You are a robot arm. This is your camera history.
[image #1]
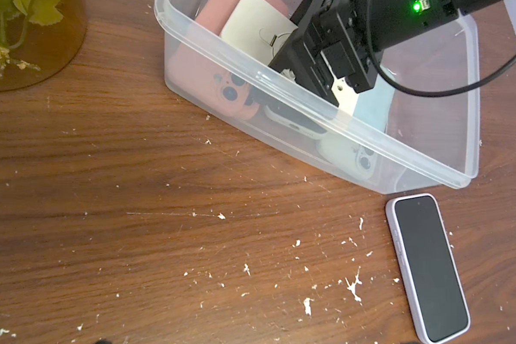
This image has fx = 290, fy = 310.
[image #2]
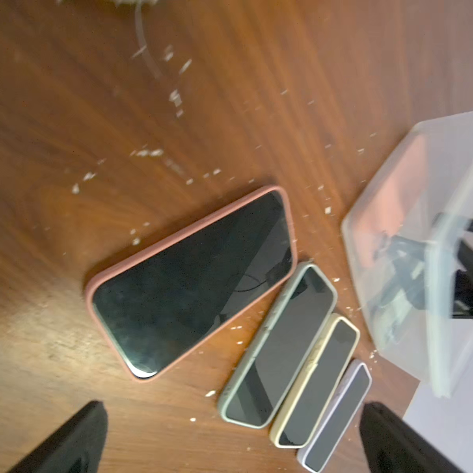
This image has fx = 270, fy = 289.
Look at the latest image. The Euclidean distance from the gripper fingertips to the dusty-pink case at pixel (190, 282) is 0.087 metres.
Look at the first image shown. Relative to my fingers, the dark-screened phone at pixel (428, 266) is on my right.
